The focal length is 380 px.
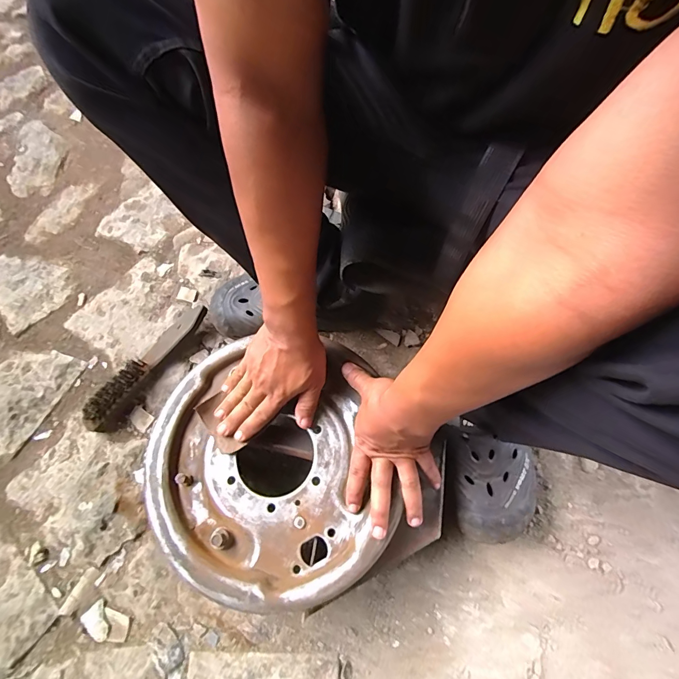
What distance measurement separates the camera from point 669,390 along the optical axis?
16.0cm

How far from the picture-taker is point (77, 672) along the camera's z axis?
1.477 ft

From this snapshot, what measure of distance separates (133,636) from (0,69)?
1.170 m

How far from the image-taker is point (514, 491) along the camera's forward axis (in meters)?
0.446

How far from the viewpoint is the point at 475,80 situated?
21.8cm

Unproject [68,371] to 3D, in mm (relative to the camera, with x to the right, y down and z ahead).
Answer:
(-419, 50, 590)

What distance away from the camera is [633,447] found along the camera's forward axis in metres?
0.201

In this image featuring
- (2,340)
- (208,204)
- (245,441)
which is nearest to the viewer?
(208,204)

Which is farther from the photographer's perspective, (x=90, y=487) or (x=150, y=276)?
(x=150, y=276)

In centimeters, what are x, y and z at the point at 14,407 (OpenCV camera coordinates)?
(-47.5, 10.0, 55.9)

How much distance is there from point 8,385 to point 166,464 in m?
0.335

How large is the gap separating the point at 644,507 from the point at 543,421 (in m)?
0.361

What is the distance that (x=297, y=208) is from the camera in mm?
320

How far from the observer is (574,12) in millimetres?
159

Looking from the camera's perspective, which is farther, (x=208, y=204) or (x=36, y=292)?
(x=36, y=292)

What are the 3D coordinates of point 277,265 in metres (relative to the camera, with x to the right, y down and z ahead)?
(-0.057, -0.067, 0.347)

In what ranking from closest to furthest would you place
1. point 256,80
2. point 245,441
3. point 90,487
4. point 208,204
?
point 256,80, point 208,204, point 245,441, point 90,487

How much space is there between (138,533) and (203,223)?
0.409m

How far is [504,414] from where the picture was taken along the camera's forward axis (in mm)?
311

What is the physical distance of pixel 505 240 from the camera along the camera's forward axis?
20.4cm

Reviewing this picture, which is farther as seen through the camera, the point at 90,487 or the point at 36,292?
the point at 36,292

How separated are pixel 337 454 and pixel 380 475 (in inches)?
2.42

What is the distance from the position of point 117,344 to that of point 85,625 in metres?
0.369
